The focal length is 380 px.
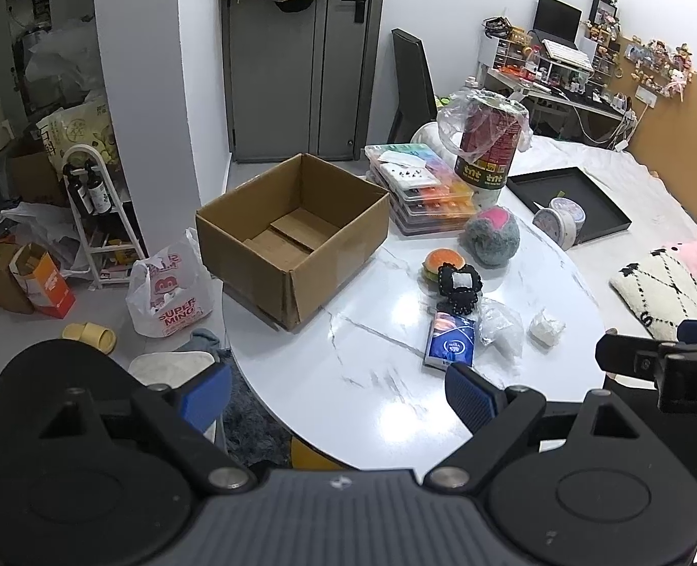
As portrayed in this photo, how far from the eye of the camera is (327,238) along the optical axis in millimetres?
543

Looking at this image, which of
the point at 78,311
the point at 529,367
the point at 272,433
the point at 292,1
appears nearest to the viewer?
the point at 529,367

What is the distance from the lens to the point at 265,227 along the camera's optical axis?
0.54 m

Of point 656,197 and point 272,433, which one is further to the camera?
point 656,197

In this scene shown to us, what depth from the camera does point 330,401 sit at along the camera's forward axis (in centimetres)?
37.7

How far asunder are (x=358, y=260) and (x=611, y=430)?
41.3 centimetres

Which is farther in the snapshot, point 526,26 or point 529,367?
point 526,26

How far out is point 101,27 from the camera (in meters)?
0.68

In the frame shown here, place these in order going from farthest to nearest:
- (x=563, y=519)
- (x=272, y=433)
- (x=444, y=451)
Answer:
(x=272, y=433) → (x=444, y=451) → (x=563, y=519)

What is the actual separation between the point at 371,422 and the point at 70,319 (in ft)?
4.52

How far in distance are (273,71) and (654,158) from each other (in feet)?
7.29

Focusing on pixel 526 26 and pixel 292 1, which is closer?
pixel 292 1

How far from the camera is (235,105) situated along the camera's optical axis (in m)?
1.82

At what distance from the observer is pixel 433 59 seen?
1.77 m

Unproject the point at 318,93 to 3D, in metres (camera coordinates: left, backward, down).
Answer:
(0.160, -1.847, -1.022)

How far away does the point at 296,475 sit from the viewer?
0.06m

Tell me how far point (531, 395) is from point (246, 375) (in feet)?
1.12

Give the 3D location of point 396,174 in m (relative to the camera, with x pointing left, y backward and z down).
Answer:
(-0.076, -0.581, -0.172)

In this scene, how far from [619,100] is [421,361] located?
2325mm

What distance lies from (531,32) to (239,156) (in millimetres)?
1872

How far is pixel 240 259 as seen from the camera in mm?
396

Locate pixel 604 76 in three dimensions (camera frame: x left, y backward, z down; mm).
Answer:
(-1672, -1752, -1327)

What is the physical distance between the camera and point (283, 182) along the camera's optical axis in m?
0.53
